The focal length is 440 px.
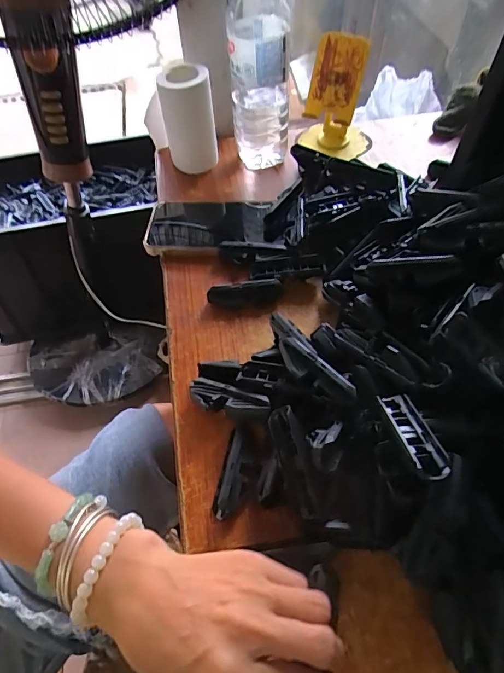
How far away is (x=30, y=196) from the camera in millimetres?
1109

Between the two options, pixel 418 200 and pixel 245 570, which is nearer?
pixel 245 570

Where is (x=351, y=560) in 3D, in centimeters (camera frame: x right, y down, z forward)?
(6.7, 15.1, 29.4)

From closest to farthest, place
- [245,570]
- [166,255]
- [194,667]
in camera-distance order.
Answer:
[194,667] < [245,570] < [166,255]

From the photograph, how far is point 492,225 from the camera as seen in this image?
1.128 feet

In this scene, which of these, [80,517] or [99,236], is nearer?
[80,517]

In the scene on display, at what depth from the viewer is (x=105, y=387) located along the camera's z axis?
0.995 m

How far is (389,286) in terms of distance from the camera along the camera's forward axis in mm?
363

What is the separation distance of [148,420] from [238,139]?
0.371 m

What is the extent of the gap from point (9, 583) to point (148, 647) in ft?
0.704

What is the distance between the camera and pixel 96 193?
1.147 metres

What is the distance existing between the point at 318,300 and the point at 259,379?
0.433 ft

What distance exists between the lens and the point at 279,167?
1.881 ft

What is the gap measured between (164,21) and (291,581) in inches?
105.77

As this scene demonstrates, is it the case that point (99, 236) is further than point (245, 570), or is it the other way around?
point (99, 236)

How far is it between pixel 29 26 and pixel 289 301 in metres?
0.413

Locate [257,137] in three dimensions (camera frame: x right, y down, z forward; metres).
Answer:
(0.007, -0.249, 0.547)

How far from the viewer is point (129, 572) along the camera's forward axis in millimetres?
243

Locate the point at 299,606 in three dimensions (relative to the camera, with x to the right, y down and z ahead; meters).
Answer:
(0.024, 0.139, 0.224)

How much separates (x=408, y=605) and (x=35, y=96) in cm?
66.8

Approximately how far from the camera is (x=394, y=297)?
1.181 feet

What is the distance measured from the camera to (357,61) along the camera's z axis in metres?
0.509

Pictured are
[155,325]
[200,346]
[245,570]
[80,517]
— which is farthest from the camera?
[155,325]
